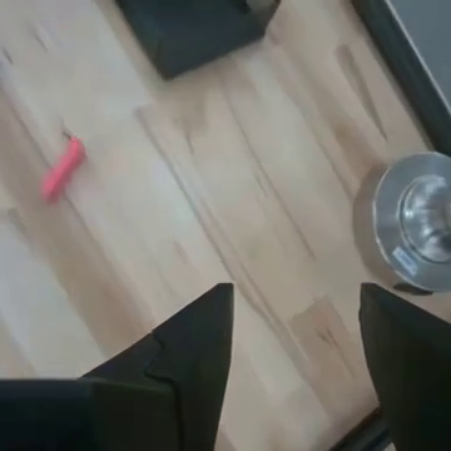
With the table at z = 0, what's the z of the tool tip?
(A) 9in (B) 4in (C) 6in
A

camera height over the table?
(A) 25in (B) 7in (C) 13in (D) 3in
C

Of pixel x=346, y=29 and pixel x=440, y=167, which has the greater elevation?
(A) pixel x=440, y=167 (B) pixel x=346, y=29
A

